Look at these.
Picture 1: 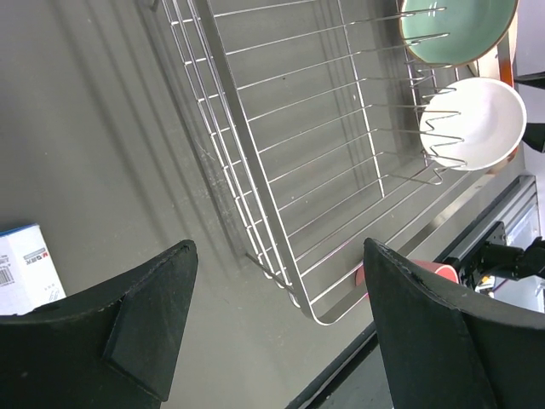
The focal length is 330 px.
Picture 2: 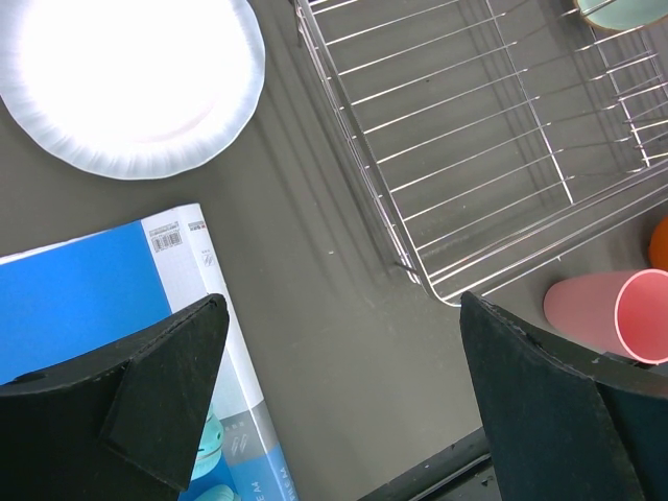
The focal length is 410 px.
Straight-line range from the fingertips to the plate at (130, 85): 31.7 centimeters.
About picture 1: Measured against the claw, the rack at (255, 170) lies left.
